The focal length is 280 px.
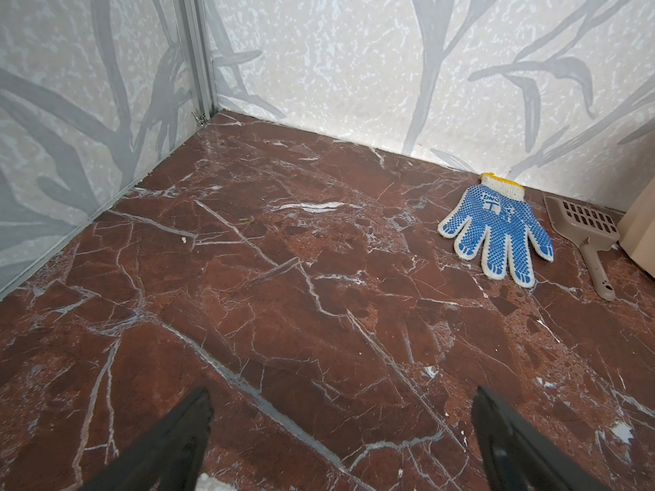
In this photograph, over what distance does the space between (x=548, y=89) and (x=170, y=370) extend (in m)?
0.60

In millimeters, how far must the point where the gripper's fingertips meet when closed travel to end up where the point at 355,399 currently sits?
148

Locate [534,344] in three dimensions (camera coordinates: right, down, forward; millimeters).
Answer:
(216, 96, 276)

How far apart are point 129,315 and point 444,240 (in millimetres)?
352

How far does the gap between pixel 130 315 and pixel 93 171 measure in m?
0.23

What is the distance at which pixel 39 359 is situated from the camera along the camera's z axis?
8.66 inches

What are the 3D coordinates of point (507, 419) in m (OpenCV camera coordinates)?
(0.050, 0.045, 0.074)

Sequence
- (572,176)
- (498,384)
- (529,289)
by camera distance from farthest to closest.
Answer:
(572,176) → (529,289) → (498,384)

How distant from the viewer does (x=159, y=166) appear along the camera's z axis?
1.265ft

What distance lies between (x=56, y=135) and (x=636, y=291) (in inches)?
28.68

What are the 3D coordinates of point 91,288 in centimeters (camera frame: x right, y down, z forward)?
(-21.3, 3.6, 26.1)

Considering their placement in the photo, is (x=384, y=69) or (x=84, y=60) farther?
(x=384, y=69)

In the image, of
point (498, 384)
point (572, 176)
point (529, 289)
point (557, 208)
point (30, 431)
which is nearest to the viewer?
point (30, 431)

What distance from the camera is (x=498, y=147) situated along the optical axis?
48.5 cm

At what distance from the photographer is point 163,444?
0.07m

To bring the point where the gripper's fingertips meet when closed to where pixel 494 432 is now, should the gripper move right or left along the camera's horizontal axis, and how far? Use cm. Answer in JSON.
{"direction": "right", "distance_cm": 4.5}

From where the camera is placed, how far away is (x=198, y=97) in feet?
1.70

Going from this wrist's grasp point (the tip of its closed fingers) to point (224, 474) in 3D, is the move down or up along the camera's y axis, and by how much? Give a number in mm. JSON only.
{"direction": "down", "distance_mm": 92}

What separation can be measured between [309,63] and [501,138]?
1.176ft

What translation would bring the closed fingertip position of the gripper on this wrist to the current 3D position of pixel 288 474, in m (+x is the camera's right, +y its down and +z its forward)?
(-0.030, 0.096, 0.096)

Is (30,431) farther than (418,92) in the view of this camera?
No

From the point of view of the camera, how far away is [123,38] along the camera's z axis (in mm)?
369

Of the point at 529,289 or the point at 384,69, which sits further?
the point at 384,69

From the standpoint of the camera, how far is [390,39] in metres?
0.42

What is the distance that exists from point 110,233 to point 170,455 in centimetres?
30.3

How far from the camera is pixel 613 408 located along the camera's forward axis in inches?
9.51

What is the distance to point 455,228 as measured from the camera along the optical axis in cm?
37.2
